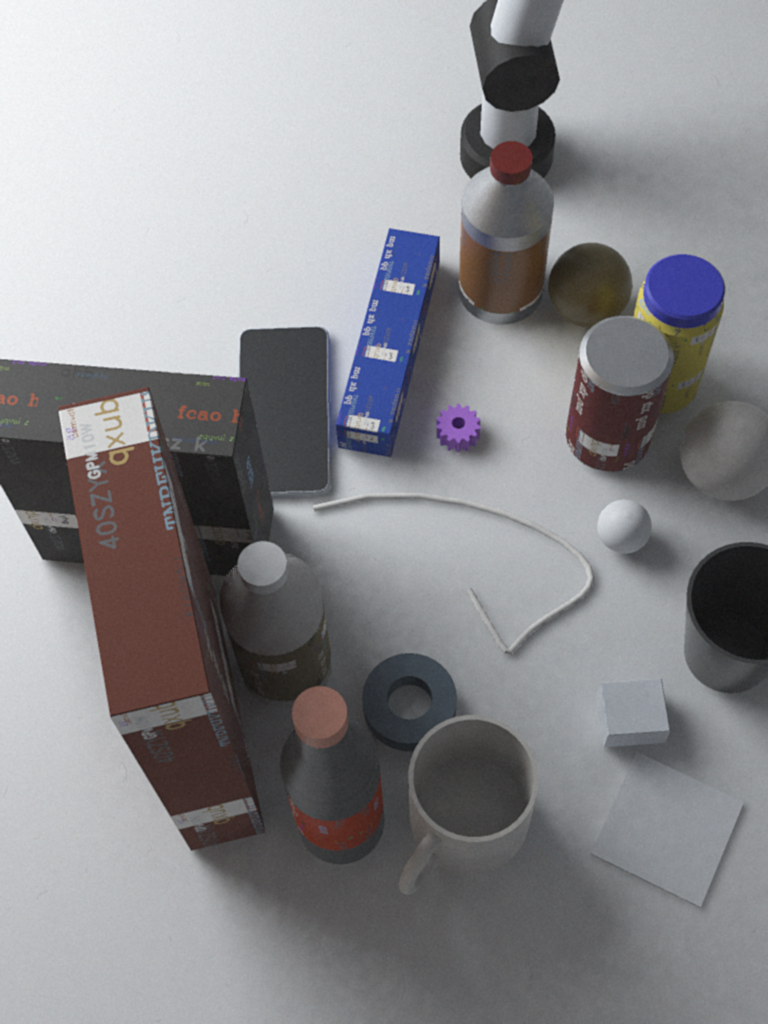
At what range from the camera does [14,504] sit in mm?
1010

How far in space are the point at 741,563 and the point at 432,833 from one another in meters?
0.286

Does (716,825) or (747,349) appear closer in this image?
(716,825)

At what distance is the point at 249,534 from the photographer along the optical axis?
1.013 meters

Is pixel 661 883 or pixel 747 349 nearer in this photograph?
pixel 661 883

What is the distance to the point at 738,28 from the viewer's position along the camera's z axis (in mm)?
1315

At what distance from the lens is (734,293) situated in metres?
1.186

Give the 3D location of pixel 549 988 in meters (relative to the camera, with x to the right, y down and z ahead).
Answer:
(0.108, 0.311, 0.946)

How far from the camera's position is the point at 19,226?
123.5 cm

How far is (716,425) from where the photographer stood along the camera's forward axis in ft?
3.447

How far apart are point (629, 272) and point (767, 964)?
0.523 metres

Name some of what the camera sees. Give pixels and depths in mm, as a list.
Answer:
- can (618, 392): 1009 mm
- mug (468, 798): 1000 mm

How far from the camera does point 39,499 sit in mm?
998

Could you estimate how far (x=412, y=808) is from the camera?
0.935 meters

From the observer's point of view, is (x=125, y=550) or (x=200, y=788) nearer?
(x=125, y=550)

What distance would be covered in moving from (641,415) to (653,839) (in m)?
0.296

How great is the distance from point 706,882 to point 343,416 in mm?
424

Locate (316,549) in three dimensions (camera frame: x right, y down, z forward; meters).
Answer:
(-0.051, 0.028, 1.092)
